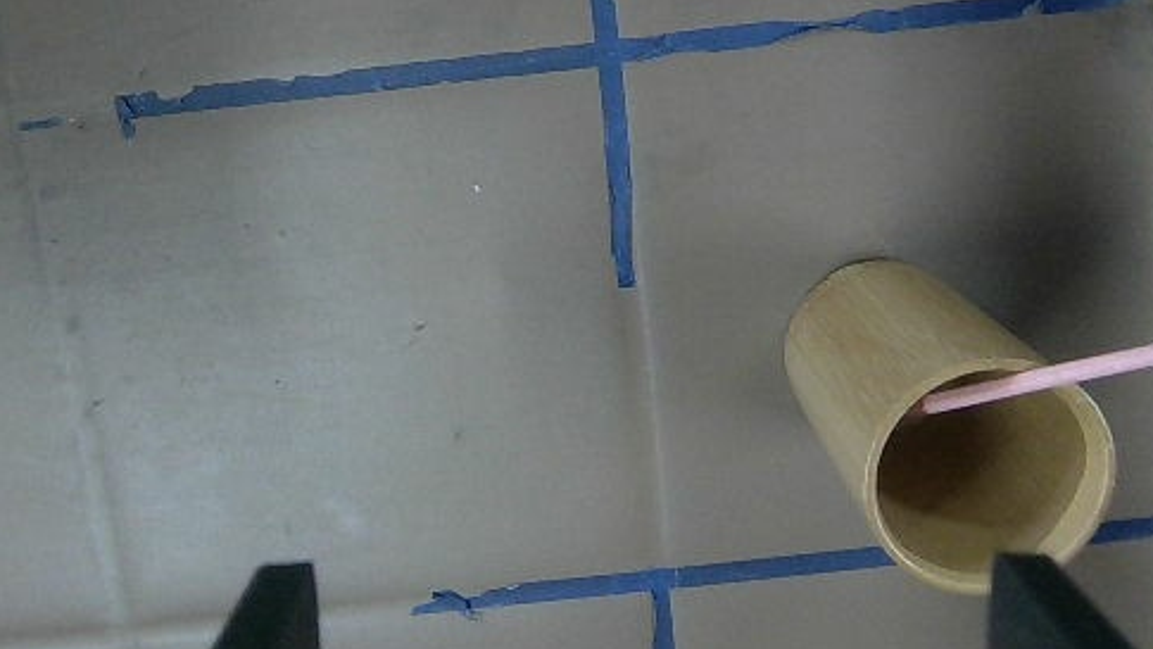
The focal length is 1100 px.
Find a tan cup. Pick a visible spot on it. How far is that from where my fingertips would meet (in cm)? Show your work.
Where the fingertips would meet: at (649, 590), depth ~ 16.0 cm
Tan cup: at (954, 488), depth ~ 42.3 cm
Ahead = object depth - fingertip depth = 42.3 - 16.0 = 26.3 cm
Right of the fingertips ~ 13.5 cm
Down from the fingertips ~ 6.0 cm
Straight-line distance = sqrt(ahead**2 + right**2 + down**2) = sqrt(26.3**2 + 13.5**2 + 6.0**2) = 30.2 cm
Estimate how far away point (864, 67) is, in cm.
46.1
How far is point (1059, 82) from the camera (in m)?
0.462
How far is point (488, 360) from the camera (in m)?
0.482
